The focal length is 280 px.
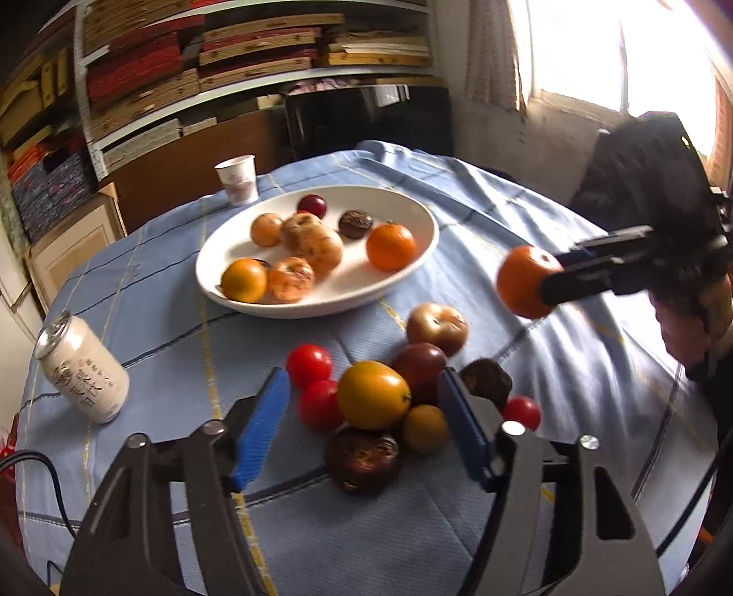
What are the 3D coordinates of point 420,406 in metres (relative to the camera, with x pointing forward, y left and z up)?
(0.146, -0.032, -0.058)

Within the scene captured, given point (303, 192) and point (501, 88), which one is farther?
point (501, 88)

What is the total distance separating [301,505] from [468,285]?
225 mm

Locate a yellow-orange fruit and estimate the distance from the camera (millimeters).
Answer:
(374, 394), 131 millimeters

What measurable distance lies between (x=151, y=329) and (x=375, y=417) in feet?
0.847

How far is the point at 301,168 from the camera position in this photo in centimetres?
56.9

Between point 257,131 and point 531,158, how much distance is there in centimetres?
138.0

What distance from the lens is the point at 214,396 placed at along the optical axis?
0.182 meters

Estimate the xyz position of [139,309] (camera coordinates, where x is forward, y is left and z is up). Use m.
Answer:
(0.267, 0.275, -0.009)

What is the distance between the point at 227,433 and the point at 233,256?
277mm

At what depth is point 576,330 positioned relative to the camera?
0.196m

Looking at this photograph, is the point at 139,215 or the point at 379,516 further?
the point at 139,215

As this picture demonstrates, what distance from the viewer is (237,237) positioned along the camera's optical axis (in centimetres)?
32.3

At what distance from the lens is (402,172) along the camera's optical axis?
0.470m

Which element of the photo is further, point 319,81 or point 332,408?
point 319,81

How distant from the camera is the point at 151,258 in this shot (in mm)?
361

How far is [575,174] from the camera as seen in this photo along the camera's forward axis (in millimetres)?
973

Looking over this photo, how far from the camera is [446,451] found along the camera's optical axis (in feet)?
0.468
